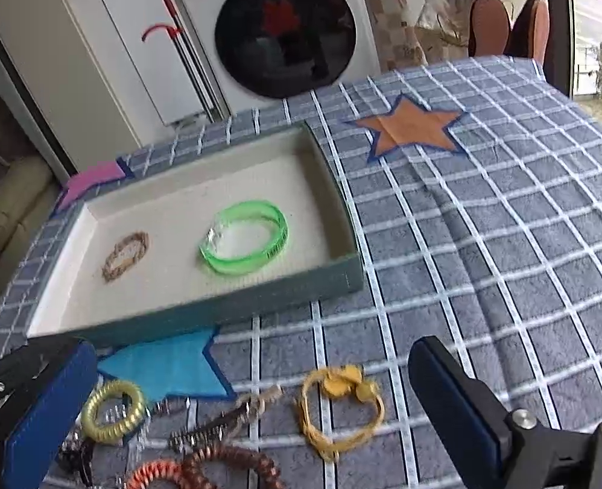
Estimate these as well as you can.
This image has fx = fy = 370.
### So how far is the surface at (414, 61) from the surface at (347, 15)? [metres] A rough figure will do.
about 0.34 metres

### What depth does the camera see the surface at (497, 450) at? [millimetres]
about 63 millimetres

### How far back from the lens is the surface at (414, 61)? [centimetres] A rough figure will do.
about 128 centimetres

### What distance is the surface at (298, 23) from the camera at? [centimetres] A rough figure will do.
about 110 centimetres

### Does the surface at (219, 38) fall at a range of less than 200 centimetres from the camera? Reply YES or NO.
YES

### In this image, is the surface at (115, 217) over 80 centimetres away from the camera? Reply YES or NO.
NO

